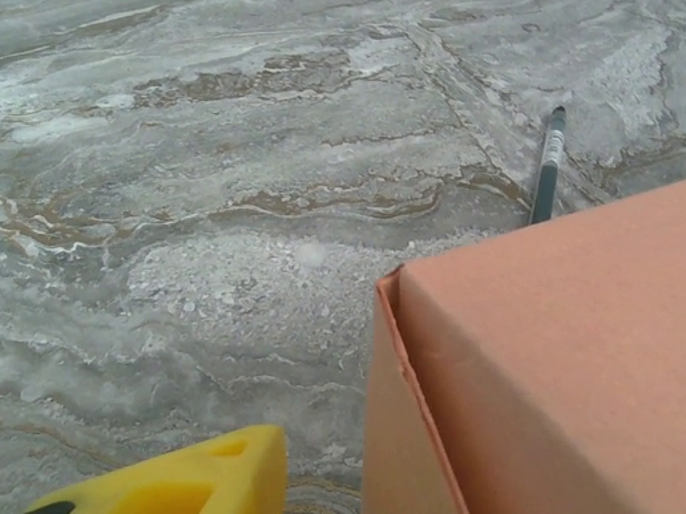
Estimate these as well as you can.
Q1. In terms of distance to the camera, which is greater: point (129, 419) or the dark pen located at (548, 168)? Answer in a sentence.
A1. Of point (129, 419) and the dark pen located at (548, 168), the more distant from the viewpoint is the dark pen located at (548, 168).

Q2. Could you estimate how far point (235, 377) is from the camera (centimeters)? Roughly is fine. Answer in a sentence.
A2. From the viewpoint of this photo, point (235, 377) is 16 centimeters away.

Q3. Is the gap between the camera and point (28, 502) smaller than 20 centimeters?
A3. yes

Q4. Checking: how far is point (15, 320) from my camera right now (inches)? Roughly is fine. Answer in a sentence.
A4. From where the picture was taken, point (15, 320) is about 7 inches away.

